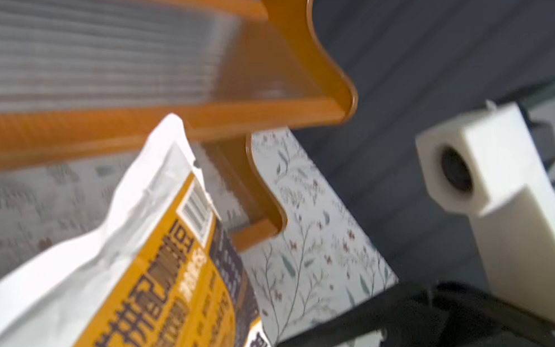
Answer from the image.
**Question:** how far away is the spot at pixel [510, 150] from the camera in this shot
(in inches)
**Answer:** 5.5 in.

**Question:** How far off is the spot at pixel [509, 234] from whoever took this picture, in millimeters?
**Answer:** 153 mm.

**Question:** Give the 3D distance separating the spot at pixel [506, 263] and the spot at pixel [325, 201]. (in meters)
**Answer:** 0.447 m.

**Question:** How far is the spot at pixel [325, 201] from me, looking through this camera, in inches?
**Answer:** 24.0 in.

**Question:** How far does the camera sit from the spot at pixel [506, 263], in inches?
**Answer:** 6.4 in.

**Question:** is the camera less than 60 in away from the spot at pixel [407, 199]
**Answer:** Yes.

